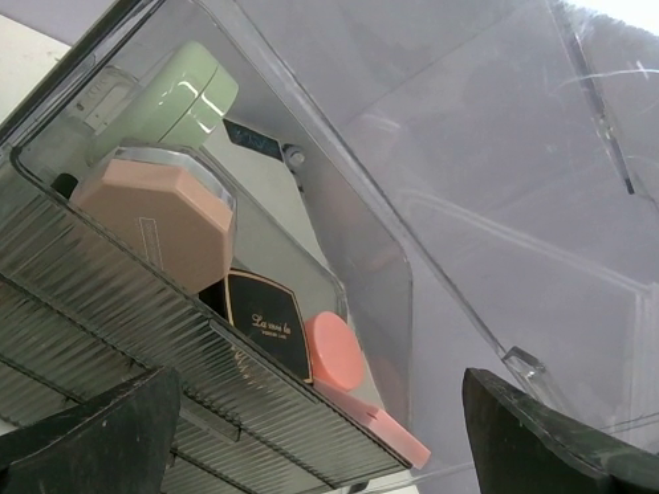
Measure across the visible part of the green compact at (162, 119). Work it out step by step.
Physical size: about 3.3 cm
Edge pixels: (133, 90), (190, 147)
Size in pixels = sqrt((190 - 133)^2 + (147 - 90)^2) = 81 px
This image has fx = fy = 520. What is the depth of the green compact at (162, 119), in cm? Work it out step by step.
Depth = focal length * physical size / size in pixels = 520 * 3.3 / 81 = 21.2 cm
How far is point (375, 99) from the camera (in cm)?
64.7
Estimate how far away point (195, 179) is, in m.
0.20
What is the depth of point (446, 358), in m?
0.66
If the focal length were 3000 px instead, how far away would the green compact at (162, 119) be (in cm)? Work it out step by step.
Depth = focal length * physical size / size in pixels = 3000 * 3.3 / 81 = 122.2 cm
